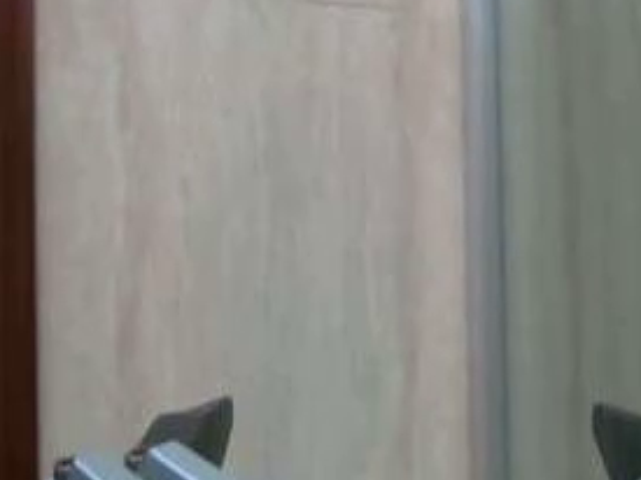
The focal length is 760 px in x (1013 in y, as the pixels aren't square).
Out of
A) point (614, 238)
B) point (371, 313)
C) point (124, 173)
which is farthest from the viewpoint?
point (371, 313)

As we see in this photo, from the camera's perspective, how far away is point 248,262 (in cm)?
86.1

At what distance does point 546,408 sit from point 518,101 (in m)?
0.273

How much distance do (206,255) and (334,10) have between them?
26.2 centimetres

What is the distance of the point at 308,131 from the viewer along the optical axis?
883mm

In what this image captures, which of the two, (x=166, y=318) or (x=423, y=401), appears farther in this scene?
(x=423, y=401)

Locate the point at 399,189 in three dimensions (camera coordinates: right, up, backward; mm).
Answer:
(99, 48, -920)

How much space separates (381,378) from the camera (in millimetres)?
911

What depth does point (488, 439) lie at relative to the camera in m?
0.908

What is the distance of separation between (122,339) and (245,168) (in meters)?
0.189

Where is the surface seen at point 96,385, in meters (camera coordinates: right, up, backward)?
(-0.227, -0.110, -0.810)

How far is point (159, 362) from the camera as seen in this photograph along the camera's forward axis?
2.725 feet

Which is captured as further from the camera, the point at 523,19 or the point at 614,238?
the point at 523,19

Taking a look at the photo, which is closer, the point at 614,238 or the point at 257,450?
the point at 614,238

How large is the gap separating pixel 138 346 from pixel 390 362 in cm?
29.0

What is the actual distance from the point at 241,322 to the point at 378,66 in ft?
0.919

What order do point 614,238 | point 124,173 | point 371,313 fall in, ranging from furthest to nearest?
point 371,313
point 124,173
point 614,238

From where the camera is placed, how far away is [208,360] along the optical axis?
847mm

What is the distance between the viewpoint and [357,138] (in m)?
0.903

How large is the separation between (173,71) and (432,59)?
31.7 centimetres

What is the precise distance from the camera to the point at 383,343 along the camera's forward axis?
912 millimetres

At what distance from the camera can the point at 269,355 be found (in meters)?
0.869

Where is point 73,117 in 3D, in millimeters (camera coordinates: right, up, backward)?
(-252, 97, -802)
